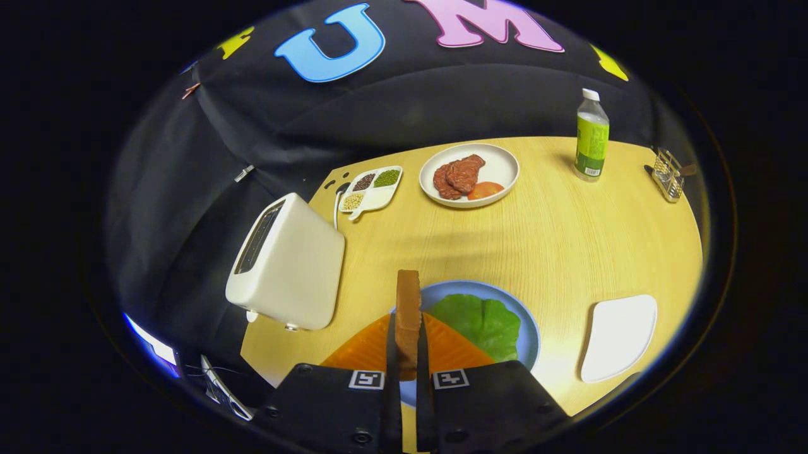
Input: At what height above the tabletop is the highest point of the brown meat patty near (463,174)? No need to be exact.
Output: ~3 cm
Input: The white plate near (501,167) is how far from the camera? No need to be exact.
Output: ~37 cm
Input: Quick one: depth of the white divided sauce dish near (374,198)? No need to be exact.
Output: ~44 cm
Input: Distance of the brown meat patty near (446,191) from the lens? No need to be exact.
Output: ~37 cm
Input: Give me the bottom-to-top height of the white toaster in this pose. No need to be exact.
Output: ~16 cm
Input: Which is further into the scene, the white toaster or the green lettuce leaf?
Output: The white toaster
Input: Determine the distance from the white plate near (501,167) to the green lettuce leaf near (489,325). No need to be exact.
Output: ~34 cm
